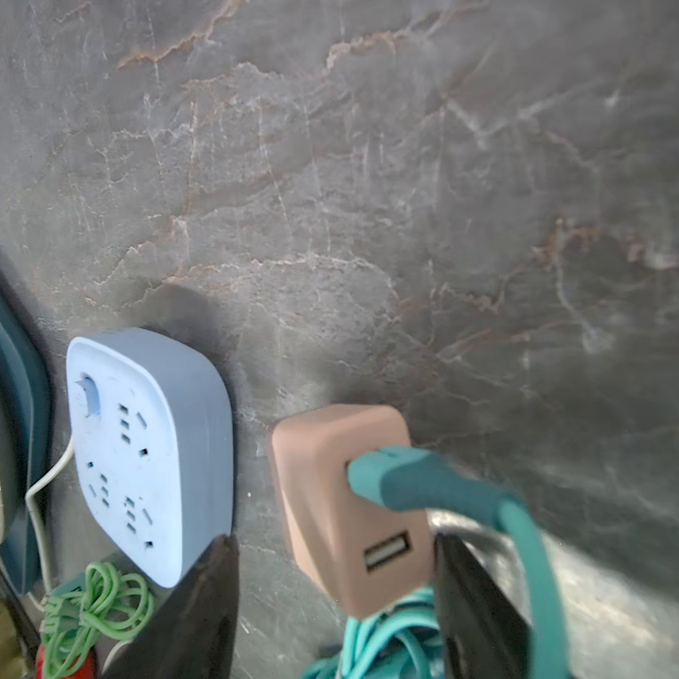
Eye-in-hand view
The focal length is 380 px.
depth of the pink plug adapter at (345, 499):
0.09 m
